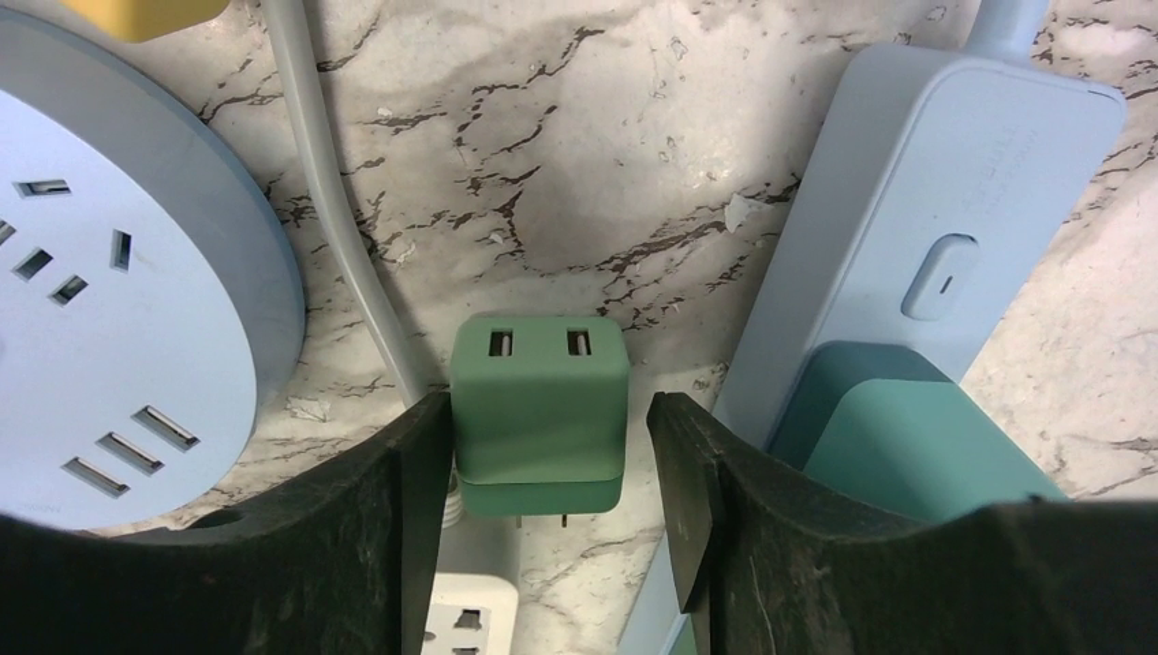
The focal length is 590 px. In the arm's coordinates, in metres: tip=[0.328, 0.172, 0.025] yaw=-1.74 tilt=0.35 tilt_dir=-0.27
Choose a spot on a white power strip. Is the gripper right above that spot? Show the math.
White power strip: pixel (154, 314)
Going straight down, the gripper lands at: (556, 404)
Gap right in the picture ≈ -0.074 m
Gap up in the picture ≈ 0.038 m
Picture right, in the arm's axes = (cos(yaw), sin(yaw)) = (cos(-1.74), sin(-1.74)) = (-0.168, -0.986)
Picture up, in the arm's axes = (-sin(yaw), cos(yaw)) = (0.986, -0.168)
Move = gap right × picture right + gap up × picture up = -0.074 × (-0.168, -0.986) + 0.038 × (0.986, -0.168) = (0.050, 0.067) m
New position = tip + move = (0.328, 0.172) + (0.050, 0.067) = (0.378, 0.239) m
Length of the move = √(0.050² + 0.067²) = 0.084 m
Lined up (within 0.02 m)? 0.084 ≥ 0.02, so no
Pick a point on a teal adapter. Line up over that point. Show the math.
Teal adapter: pixel (541, 367)
Going straight down, the gripper lands at: (556, 404)
Gap right in the picture ≈ -0.003 m
Gap up in the picture ≈ 0.018 m
Picture right, in the arm's axes = (cos(yaw), sin(yaw)) = (cos(-1.74), sin(-1.74)) = (-0.168, -0.986)
Picture up, in the arm's axes = (-sin(yaw), cos(yaw)) = (0.986, -0.168)
Move = gap right × picture right + gap up × picture up = -0.003 × (-0.168, -0.986) + 0.018 × (0.986, -0.168) = (0.018, 0.000) m
New position = tip + move = (0.328, 0.172) + (0.018, 0.000) = (0.346, 0.172) m
Length of the move = √(0.018² + 0.000²) = 0.018 m
Lined up before moving (within 0.02 m)? 0.018 < 0.02, so yes
